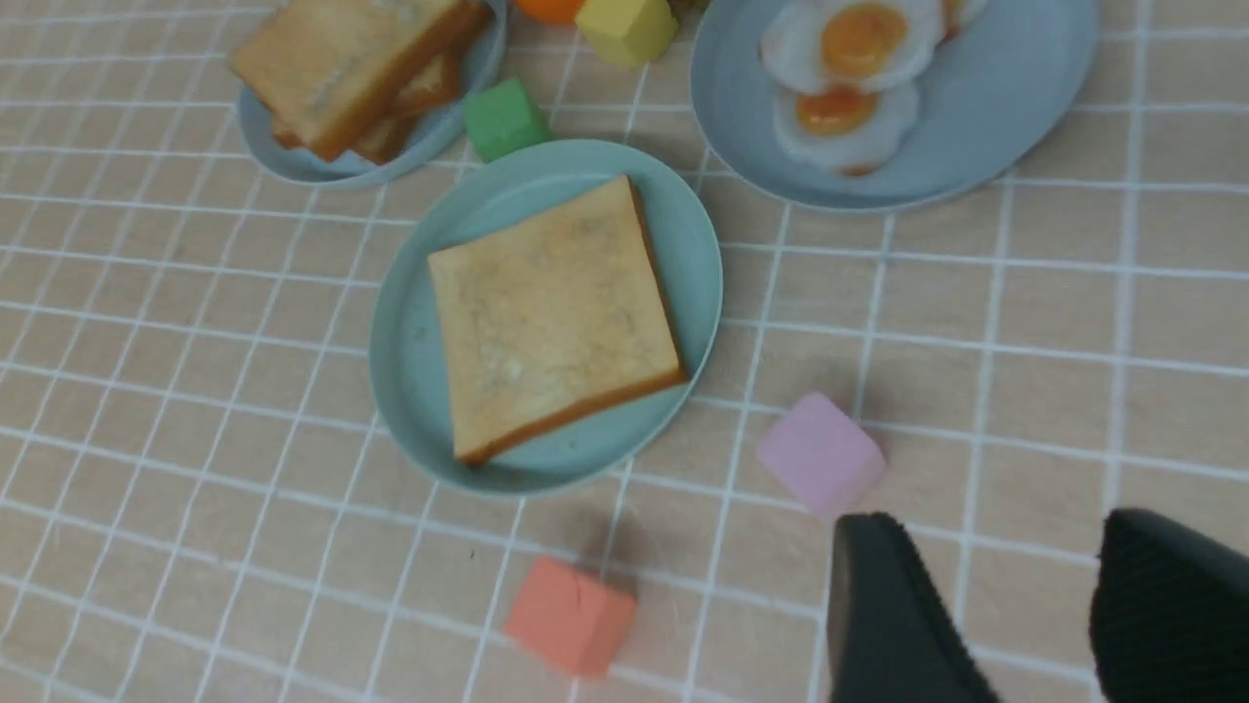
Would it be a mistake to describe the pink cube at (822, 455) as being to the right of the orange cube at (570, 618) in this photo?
no

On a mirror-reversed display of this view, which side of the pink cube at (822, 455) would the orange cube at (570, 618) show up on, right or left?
right

